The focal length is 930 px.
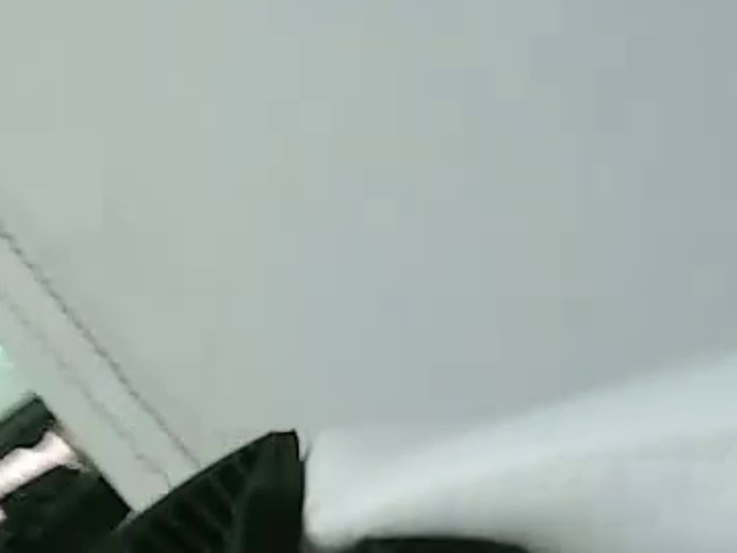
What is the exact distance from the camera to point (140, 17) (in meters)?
0.417

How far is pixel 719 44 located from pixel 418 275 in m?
0.156

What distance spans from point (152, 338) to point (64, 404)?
0.164 feet

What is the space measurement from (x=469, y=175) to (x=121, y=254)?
6.46 inches

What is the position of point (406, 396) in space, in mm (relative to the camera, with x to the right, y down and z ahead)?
(17, 55, 427)

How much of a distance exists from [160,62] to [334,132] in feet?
0.278

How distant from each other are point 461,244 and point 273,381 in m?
0.108

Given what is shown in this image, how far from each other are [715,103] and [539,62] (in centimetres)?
7.3

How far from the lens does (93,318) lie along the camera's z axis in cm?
43.3

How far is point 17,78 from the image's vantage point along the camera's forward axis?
0.425 metres

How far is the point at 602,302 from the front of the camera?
408 mm

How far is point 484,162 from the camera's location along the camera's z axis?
0.407 meters

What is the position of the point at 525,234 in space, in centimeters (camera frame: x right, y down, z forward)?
(6.8, -1.8, 40.9)

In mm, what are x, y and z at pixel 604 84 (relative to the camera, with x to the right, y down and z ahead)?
(99, -80, 394)

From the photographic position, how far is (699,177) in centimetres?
39.4

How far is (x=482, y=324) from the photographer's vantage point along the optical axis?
0.417 metres

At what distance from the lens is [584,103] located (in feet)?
1.301

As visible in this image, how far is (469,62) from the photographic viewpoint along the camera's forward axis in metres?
0.401
